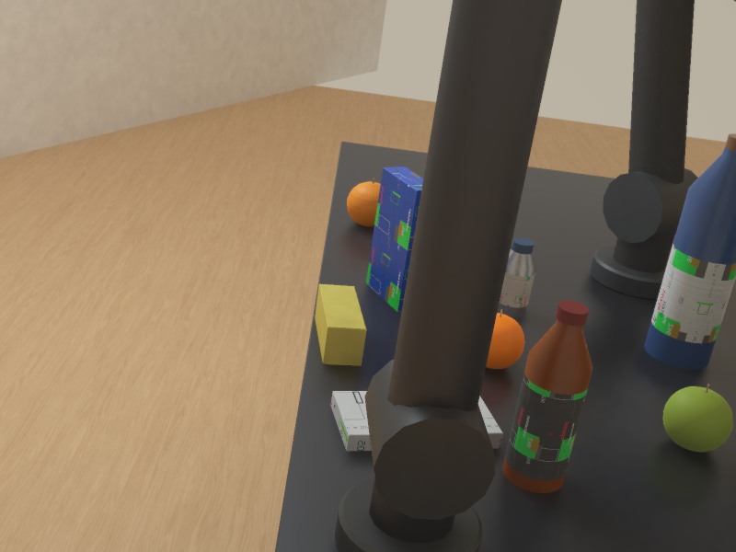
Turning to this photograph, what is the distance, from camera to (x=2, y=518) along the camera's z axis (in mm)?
1846

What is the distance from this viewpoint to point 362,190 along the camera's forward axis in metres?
1.58

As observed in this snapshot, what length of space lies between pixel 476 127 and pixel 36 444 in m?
1.68

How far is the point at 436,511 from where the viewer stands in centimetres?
78.7

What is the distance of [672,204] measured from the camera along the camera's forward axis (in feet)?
4.71

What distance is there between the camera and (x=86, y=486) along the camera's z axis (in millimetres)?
1969

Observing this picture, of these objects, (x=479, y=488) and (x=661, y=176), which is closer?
(x=479, y=488)

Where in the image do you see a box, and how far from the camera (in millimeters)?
[394,234], 1313 millimeters

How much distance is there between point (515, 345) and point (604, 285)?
0.39 metres

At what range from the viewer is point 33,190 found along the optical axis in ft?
11.41

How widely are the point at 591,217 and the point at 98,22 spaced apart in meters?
2.84

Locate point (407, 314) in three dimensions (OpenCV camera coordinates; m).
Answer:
(0.031, 0.030, 0.758)

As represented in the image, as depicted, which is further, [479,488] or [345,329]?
[345,329]

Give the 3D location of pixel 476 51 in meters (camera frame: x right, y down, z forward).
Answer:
(0.075, -0.155, 0.658)

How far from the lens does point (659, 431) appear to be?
1118 mm

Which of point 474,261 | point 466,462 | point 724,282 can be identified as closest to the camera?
point 474,261

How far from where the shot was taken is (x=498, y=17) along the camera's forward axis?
25.38 inches

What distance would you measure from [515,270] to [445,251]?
635mm
